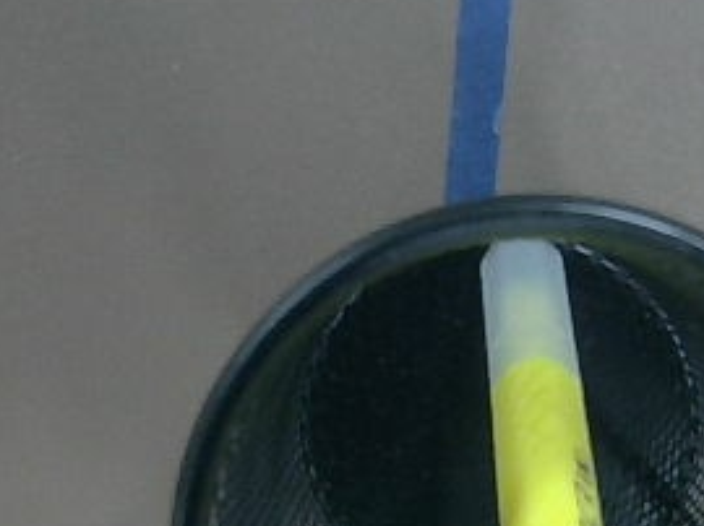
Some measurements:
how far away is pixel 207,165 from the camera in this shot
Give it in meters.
approximately 0.245 meters
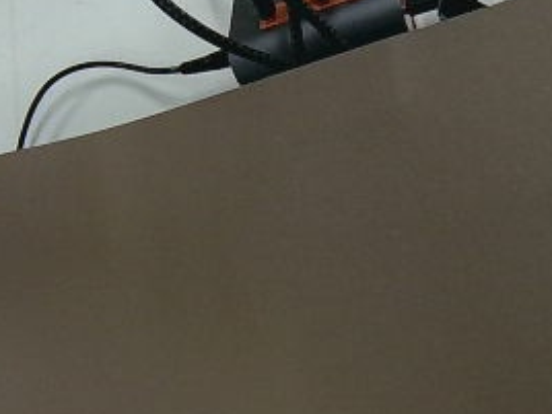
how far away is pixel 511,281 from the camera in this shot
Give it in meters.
approximately 0.334 meters
